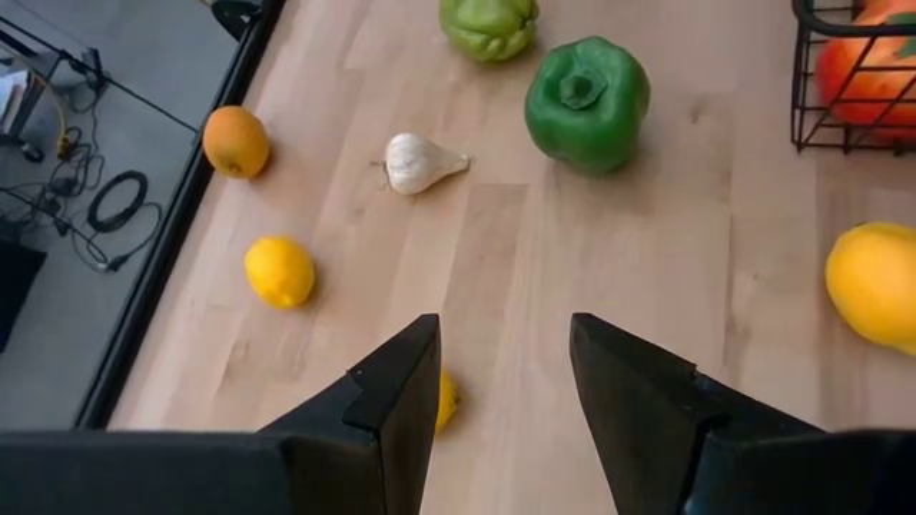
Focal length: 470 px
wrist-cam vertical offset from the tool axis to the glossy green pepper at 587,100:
Up by 5 centimetres.
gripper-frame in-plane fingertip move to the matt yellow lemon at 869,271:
Right by 19 centimetres / down by 3 centimetres.
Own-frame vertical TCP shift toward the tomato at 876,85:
Up.
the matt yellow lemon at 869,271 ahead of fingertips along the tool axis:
12 centimetres.
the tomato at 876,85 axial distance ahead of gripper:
18 centimetres.
